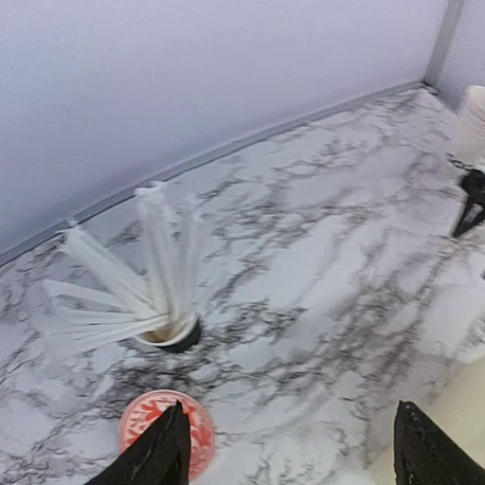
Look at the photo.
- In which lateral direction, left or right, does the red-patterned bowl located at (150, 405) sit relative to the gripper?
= left
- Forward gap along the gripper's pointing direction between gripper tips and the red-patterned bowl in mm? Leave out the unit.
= 196
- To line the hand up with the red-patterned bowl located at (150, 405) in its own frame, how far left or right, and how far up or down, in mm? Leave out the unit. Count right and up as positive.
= (-167, -252)
